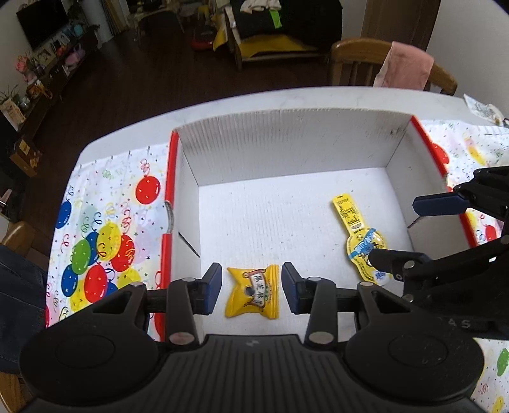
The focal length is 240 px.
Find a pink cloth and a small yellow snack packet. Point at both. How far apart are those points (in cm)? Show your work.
Pink cloth: pixel (407, 66), depth ≈ 50.2 cm
Small yellow snack packet: pixel (255, 293), depth ≈ 22.4 cm
Offset across the image ≈ 69.7 cm
Depth offset = 50.2 - 22.4 = 27.8 cm
Distance = sqrt(offset across the image^2 + depth offset^2) = sqrt(69.7^2 + 27.8^2) = 75.0 cm
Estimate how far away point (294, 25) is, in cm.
127.5
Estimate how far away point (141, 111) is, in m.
1.548
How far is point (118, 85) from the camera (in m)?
1.823
